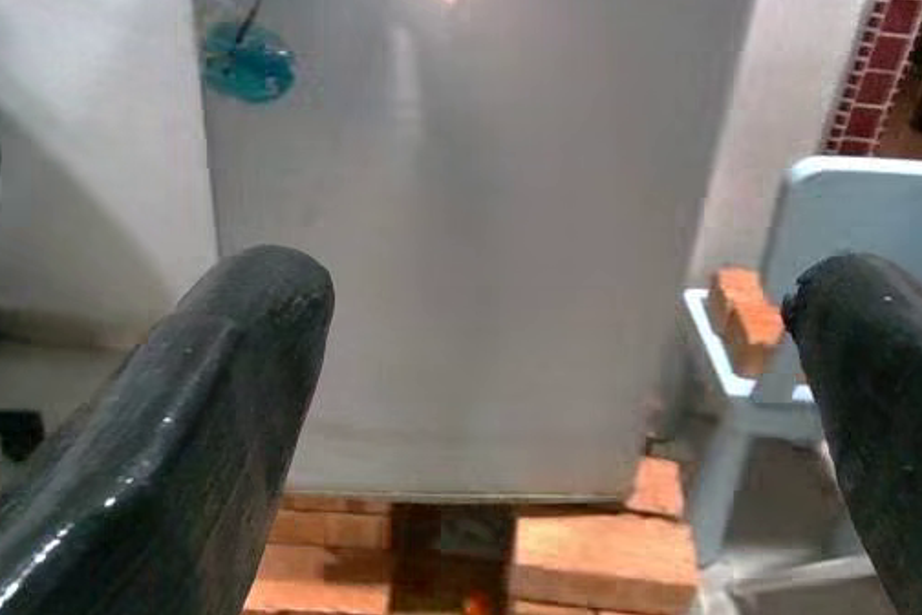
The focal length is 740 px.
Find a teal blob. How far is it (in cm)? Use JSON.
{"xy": [249, 68], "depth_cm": 60.3}
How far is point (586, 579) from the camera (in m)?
0.815
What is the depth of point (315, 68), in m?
0.605
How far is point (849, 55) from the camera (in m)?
1.007
